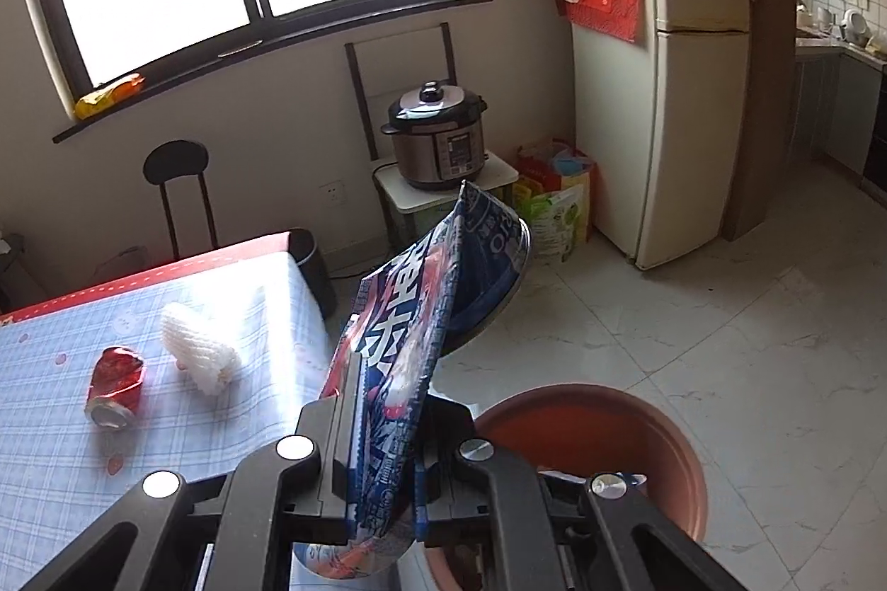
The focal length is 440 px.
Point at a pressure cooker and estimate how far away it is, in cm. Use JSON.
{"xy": [434, 125], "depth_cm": 112.4}
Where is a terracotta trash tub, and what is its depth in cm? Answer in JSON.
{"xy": [575, 429], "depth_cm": 39.7}
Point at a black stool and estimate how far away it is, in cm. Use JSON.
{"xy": [178, 157], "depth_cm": 116.5}
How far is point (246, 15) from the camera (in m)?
1.28
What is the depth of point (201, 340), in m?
0.43
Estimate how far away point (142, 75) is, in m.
1.25
